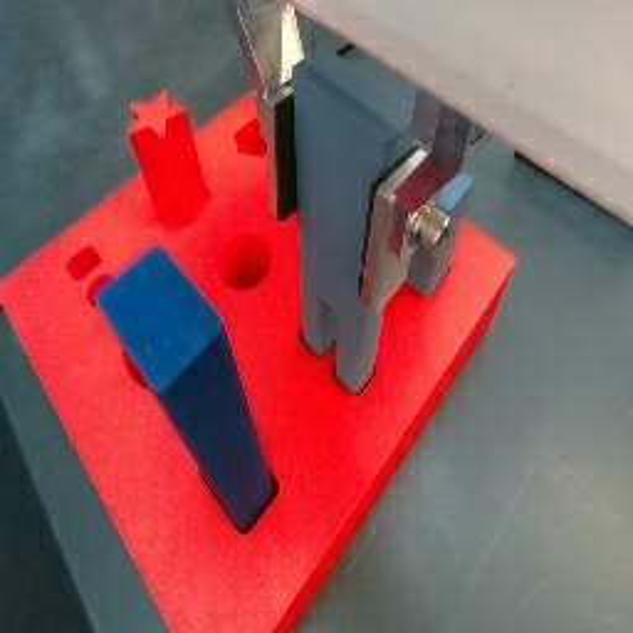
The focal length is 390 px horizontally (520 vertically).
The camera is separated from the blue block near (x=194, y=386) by 10 centimeters.
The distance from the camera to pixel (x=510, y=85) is 6 centimeters.
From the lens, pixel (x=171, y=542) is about 17 centimeters away.
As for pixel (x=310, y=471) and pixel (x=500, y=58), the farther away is pixel (x=310, y=471).
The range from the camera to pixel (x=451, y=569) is 20 centimeters.
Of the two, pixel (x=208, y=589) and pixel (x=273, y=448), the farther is pixel (x=273, y=448).
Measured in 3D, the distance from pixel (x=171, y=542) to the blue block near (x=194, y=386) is 10 centimeters.
